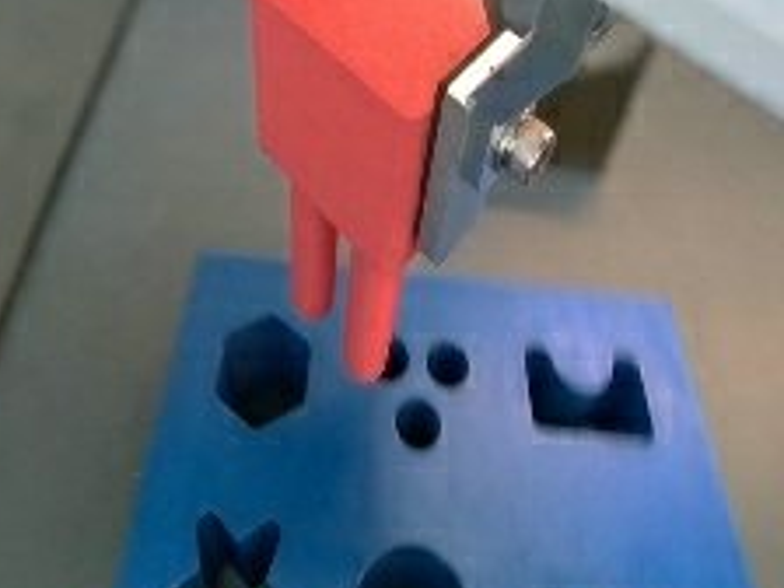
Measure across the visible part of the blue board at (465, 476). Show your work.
Physical size ≈ 22.7 cm
Edges: (148, 476), (715, 476)
Size in pixels = 715 - 148 = 567 px
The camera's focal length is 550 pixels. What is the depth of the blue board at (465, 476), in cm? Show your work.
Depth = focal length * physical size / size in pixels = 550 * 22.7 / 567 = 22.0 cm
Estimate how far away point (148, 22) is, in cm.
45.8
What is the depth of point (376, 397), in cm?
23.4
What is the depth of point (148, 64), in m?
0.429
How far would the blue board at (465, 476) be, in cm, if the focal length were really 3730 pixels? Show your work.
Depth = focal length * physical size / size in pixels = 3730 * 22.7 / 567 = 149.3 cm
